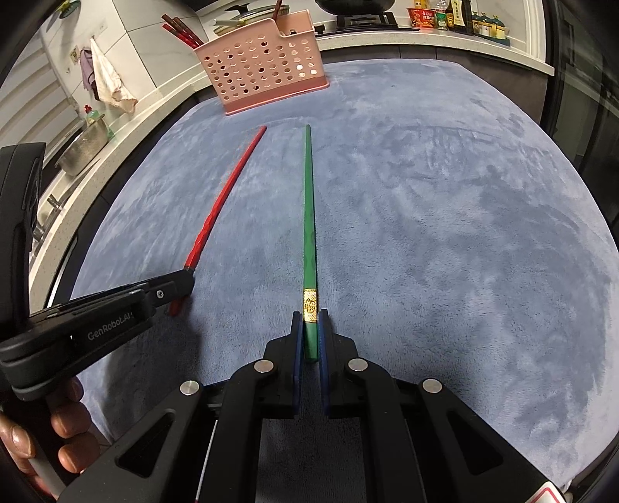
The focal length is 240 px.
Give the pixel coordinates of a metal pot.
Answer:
(83, 149)

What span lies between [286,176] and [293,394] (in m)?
0.179

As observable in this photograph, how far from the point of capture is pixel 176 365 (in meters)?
0.134

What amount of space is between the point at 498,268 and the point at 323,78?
36.0cm

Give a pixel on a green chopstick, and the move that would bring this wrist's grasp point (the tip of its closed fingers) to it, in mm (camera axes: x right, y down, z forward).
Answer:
(308, 216), offset (-3, -67, 38)

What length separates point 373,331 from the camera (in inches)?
4.62

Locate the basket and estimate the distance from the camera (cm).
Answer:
(267, 69), 27.7 cm

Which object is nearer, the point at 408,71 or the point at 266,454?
the point at 266,454

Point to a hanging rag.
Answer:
[110,83]

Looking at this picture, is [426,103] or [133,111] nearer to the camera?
[426,103]

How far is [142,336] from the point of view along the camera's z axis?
0.154 metres

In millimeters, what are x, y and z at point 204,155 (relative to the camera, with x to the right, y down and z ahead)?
(-142, -140, 276)

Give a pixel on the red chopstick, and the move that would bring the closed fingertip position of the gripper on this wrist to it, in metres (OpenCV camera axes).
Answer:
[220,201], offset (-0.084, -0.090, 0.074)

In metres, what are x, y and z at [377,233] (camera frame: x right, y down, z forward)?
(0.042, -0.017, 0.147)

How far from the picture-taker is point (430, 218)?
0.467ft

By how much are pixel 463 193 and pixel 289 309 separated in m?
0.147

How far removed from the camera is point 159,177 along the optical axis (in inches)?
11.49

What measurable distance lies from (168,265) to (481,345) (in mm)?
234

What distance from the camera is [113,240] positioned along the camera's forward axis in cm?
24.6

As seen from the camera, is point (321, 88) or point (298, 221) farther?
point (321, 88)

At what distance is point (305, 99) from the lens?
0.297 metres

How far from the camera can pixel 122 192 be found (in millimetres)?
329
